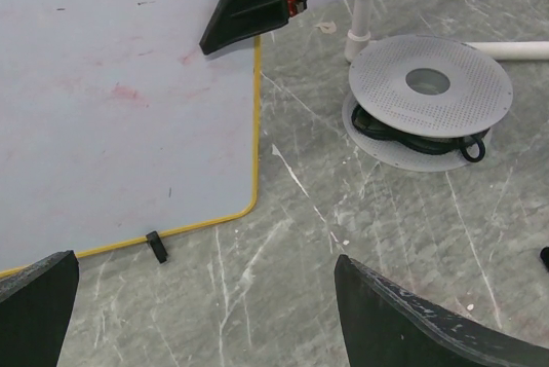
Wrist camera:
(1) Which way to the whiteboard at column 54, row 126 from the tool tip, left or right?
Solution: Left.
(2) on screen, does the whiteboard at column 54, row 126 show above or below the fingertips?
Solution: Above.
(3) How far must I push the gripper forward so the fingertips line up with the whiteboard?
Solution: 239 millimeters.
